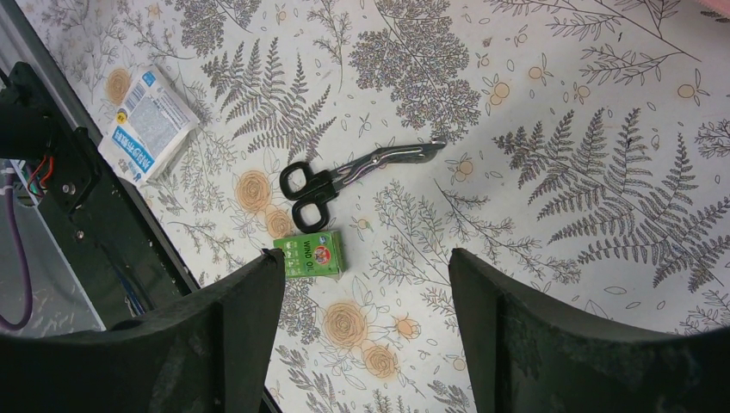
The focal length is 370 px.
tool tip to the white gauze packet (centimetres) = 32
